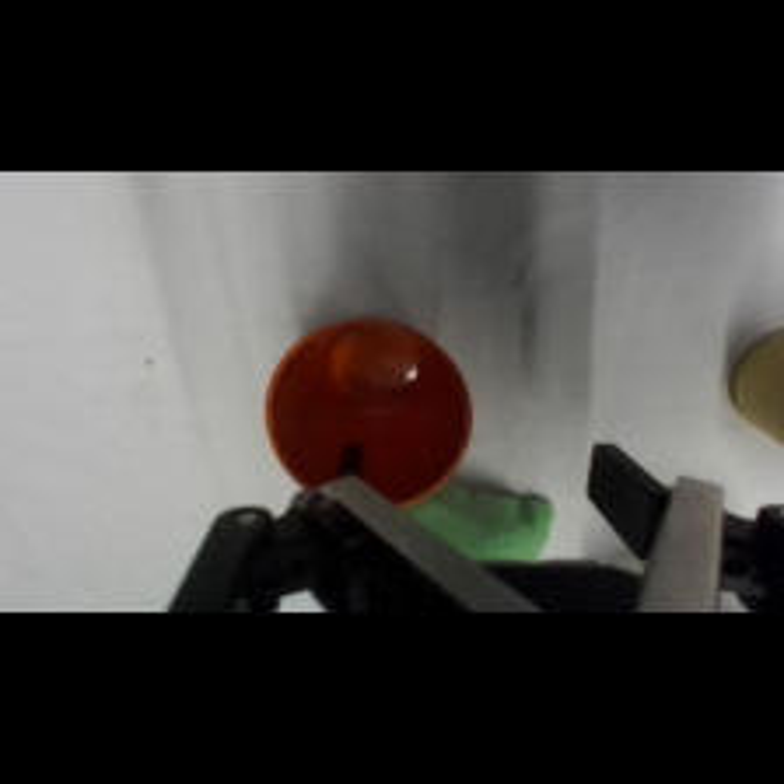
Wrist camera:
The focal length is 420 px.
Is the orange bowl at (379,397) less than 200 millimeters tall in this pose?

yep

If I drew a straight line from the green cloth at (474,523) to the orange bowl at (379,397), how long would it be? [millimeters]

Going straight from the green cloth at (474,523) to the orange bowl at (379,397) covers 85 millimeters.

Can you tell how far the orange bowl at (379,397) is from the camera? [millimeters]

The orange bowl at (379,397) sits 238 millimeters from the camera.

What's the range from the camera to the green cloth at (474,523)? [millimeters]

The photo places the green cloth at (474,523) at a depth of 224 millimeters.

